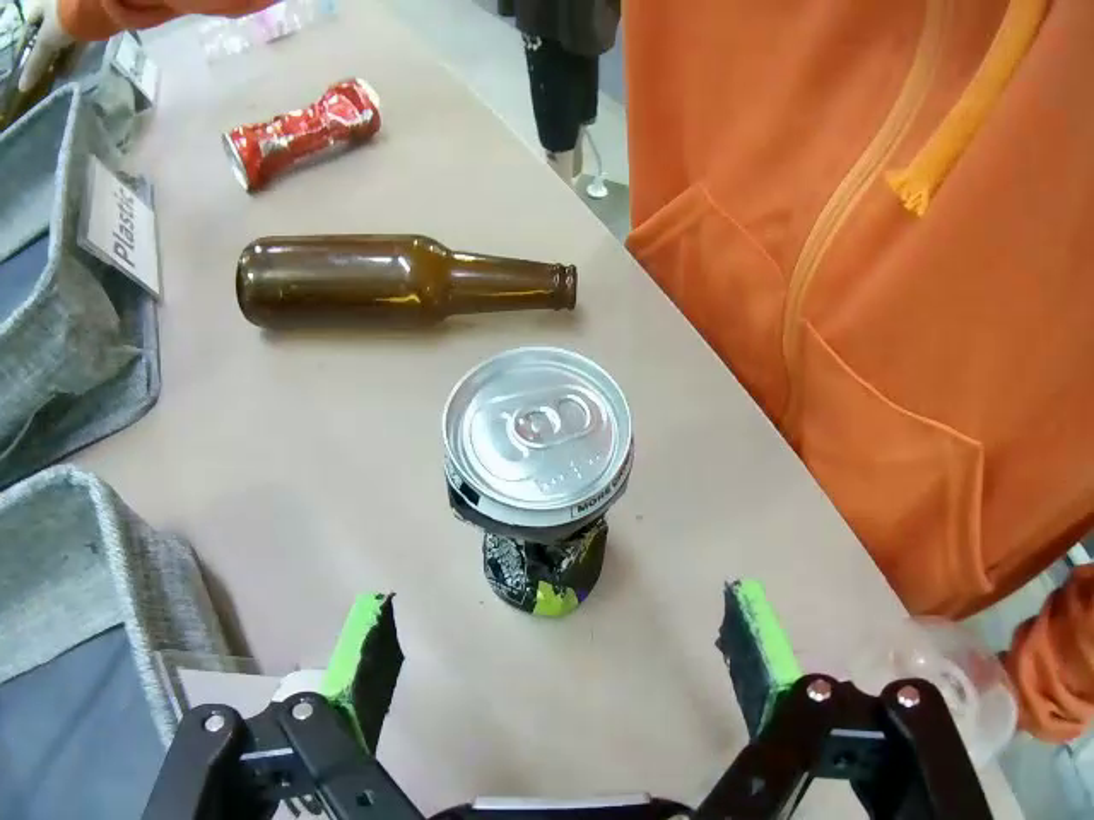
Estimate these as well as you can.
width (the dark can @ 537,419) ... 5.0 centimetres
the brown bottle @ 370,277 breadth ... 4.8 centimetres
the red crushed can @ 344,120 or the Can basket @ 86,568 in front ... the Can basket
